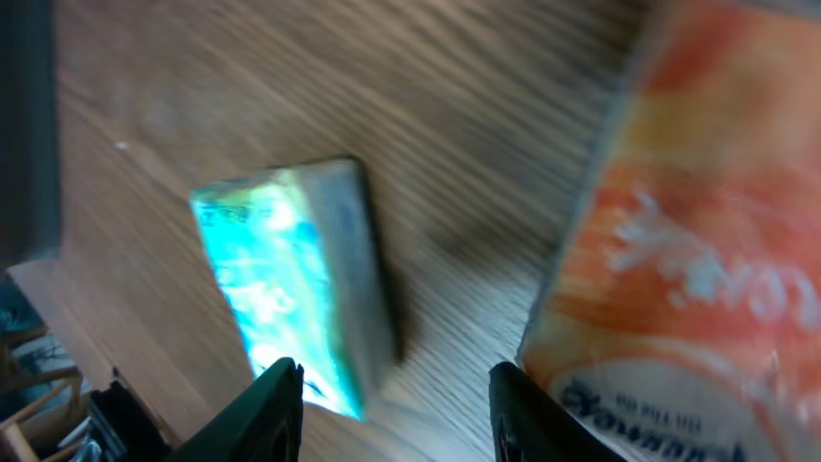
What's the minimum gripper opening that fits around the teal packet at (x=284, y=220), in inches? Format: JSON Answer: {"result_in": 1.8}
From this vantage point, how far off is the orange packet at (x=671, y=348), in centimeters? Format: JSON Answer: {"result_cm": 7.4}
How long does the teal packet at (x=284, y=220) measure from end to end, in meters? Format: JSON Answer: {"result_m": 0.072}
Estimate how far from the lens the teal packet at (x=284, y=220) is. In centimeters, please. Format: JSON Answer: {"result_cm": 11.2}
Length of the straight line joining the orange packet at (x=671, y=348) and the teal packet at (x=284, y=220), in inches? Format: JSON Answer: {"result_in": 3.6}
